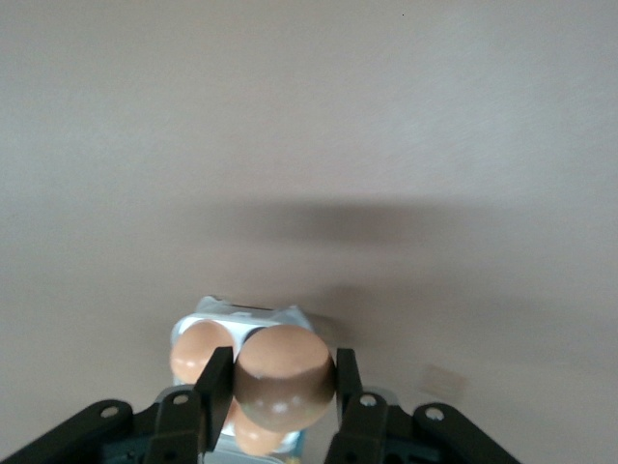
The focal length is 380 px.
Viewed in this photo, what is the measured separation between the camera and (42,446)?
0.095m

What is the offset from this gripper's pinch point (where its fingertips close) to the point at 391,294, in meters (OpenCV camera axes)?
(0.068, -0.016, 0.105)

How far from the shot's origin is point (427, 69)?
241 millimetres

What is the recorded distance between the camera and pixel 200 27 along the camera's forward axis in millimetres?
277

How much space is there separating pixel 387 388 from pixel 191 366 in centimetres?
14.4

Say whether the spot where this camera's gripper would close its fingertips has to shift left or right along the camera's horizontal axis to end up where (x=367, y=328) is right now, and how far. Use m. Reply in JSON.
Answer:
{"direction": "right", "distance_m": 0.052}

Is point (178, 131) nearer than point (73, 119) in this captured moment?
Yes

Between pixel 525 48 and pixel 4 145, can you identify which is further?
pixel 4 145

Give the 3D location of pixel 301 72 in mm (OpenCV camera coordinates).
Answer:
(-7, -114, 262)

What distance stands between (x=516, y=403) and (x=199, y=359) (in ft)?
0.724

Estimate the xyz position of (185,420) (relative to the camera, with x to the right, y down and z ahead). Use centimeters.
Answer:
(-3.6, 5.4, 10.6)

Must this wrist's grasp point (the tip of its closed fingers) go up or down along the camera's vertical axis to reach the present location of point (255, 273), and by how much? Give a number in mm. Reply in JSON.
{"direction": "up", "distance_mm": 29}

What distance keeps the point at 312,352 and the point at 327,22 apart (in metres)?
0.217

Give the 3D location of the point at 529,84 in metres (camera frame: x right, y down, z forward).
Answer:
(0.134, -0.091, 0.227)

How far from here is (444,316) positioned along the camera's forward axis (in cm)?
26.1

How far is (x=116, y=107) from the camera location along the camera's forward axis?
30.5 cm

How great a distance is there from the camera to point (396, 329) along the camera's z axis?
0.272 metres

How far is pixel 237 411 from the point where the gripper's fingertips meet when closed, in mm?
123

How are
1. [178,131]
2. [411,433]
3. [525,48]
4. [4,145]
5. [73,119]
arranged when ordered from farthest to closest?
[4,145] > [73,119] > [178,131] > [525,48] > [411,433]

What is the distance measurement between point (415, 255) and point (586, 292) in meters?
0.108

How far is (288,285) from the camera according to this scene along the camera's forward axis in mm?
288

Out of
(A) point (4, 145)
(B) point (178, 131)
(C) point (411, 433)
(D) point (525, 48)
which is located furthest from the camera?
(A) point (4, 145)

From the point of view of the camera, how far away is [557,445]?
254 millimetres

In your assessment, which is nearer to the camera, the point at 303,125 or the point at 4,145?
the point at 303,125

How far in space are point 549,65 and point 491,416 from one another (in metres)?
0.235

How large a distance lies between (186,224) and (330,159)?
0.129 m

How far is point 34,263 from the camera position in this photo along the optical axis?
35.2 centimetres
